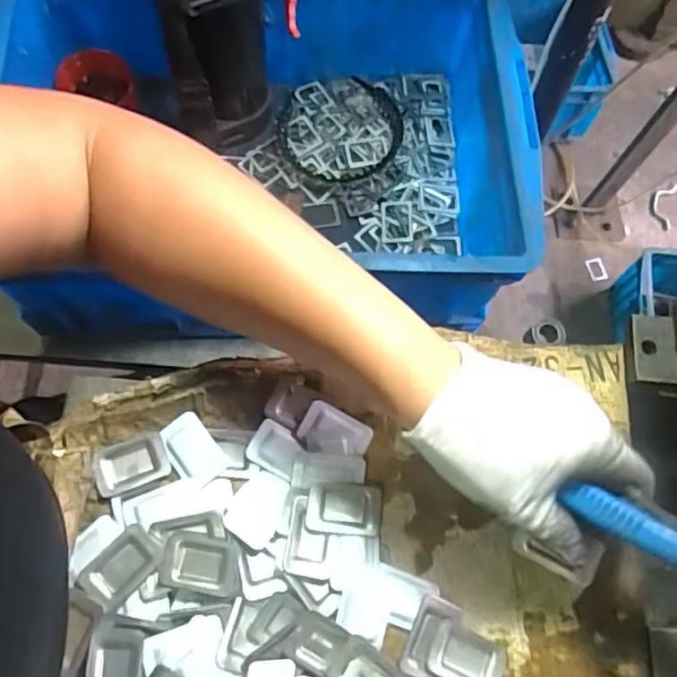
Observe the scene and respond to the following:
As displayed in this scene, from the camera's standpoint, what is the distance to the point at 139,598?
0.319 metres

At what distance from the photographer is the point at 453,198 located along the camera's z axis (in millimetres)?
694

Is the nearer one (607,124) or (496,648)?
(496,648)

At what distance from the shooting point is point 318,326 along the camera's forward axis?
26.9cm

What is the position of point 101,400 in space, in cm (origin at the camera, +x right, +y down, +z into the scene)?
(-13.4, 3.5, 34.3)

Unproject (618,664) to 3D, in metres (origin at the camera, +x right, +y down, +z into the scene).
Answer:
(0.141, 0.164, 0.307)

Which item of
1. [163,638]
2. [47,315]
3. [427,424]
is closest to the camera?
[427,424]

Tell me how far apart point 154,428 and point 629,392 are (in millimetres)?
279

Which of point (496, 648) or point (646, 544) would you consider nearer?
point (646, 544)

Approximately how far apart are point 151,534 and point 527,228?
1.236 feet

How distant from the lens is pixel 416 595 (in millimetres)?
323

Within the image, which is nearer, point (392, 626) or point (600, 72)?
point (392, 626)

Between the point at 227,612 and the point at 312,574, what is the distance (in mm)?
47

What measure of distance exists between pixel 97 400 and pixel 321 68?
1.726 feet

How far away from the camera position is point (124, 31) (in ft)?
2.133

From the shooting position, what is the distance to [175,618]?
31.2cm

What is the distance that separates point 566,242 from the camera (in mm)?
1362

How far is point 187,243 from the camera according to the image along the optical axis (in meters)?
0.286

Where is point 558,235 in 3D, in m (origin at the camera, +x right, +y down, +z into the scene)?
(0.493, -0.232, 1.362)

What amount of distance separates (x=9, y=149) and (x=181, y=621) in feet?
0.785

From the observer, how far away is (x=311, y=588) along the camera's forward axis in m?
0.320

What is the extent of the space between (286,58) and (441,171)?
221 millimetres

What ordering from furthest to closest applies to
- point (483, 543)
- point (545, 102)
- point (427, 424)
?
point (545, 102)
point (483, 543)
point (427, 424)
